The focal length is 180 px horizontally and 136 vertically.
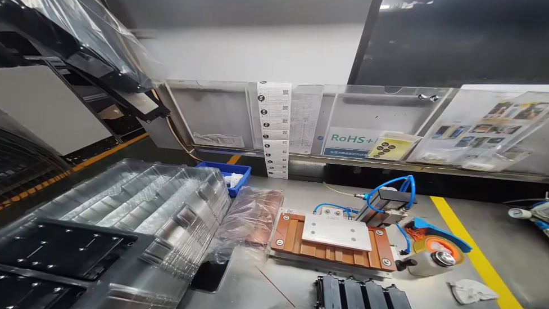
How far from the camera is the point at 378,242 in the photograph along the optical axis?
0.43 metres

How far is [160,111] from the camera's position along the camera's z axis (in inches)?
22.41

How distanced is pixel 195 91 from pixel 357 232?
2.369ft

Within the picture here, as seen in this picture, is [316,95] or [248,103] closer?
[316,95]

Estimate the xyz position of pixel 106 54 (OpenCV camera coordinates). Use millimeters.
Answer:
(-310, -242, 368)

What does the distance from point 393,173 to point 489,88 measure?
2.370 feet

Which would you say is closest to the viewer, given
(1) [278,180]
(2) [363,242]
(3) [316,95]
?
(2) [363,242]

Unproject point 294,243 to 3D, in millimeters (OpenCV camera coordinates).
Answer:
(54, 311, 431)

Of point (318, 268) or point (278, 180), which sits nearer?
point (318, 268)

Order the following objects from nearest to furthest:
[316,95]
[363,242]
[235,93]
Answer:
[363,242] → [316,95] → [235,93]

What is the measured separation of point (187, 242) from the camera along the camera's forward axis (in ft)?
1.25

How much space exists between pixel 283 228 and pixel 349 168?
75.7cm

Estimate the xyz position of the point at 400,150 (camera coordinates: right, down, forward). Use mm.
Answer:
(395, -14, 554)

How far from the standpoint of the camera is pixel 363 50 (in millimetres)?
447

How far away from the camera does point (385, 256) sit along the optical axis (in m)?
0.40

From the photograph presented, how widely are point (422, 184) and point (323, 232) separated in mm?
1504

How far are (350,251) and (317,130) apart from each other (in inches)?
18.34

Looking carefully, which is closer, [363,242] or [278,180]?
[363,242]

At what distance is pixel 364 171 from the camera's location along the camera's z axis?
1.01m

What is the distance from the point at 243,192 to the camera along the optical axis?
0.66 metres

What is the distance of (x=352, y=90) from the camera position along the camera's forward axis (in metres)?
0.48

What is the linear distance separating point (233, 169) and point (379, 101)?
1.949 ft

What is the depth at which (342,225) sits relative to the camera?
0.46 m
